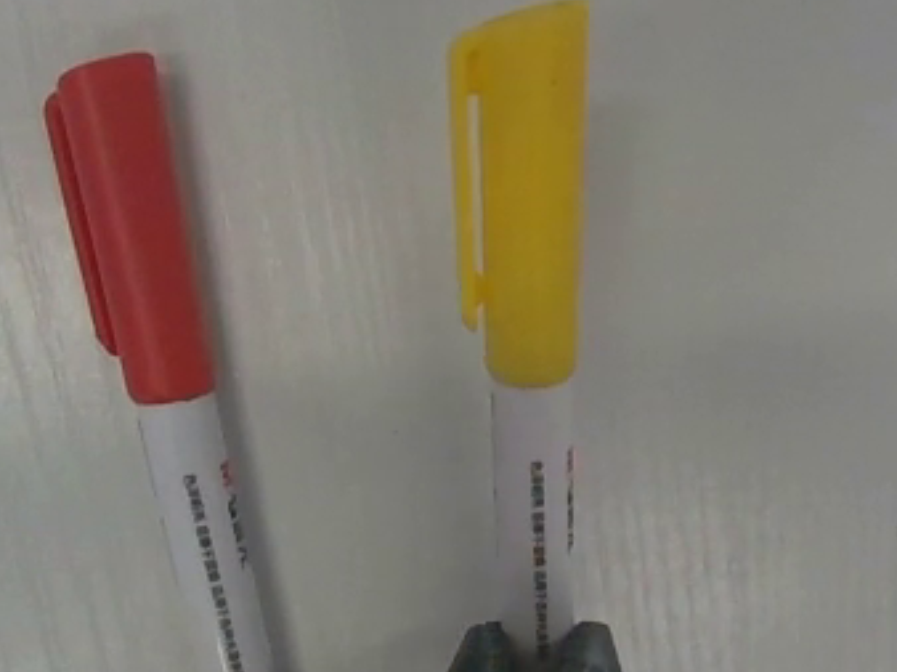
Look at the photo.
**Question:** Sliding the yellow cap at column 521, row 62 toward the red cap at column 107, row 131? Push it right or left, as the camera sees it?
**Answer:** left

**Question:** If a sideways scanning beam hits the red cap at column 107, row 131 after the yellow cap at column 521, row 62, is it travelling toward the right or left?
**Answer:** left

